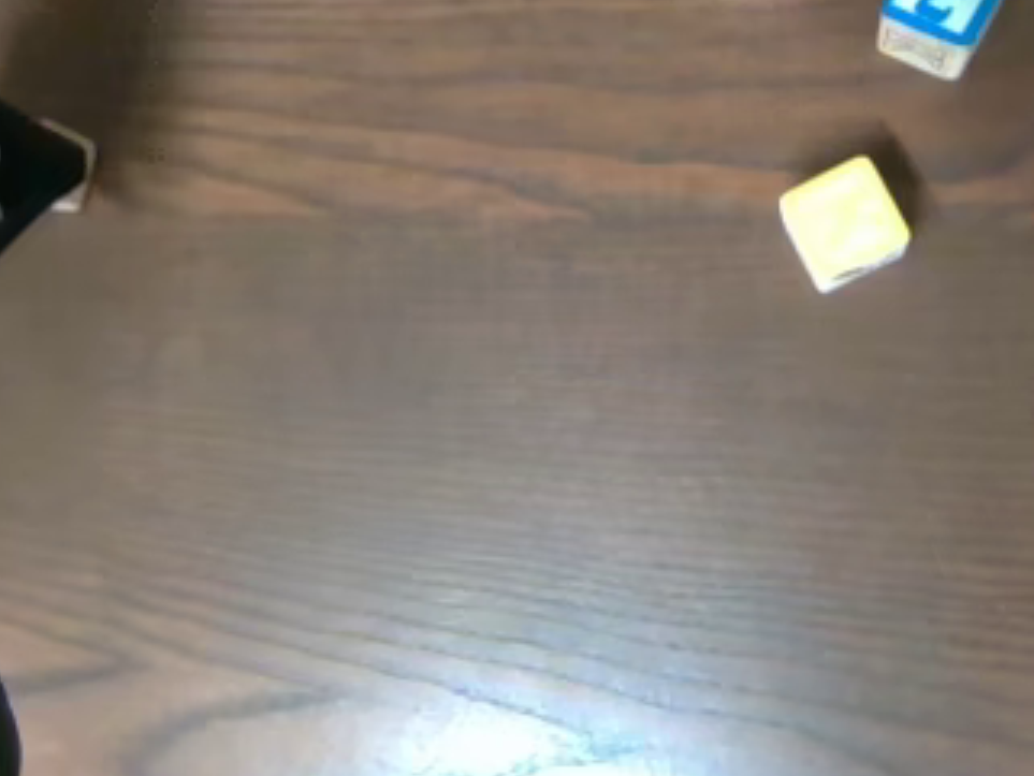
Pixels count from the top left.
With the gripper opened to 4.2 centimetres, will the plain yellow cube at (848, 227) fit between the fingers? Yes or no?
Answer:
yes
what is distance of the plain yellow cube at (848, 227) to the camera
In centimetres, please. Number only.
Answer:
32.2
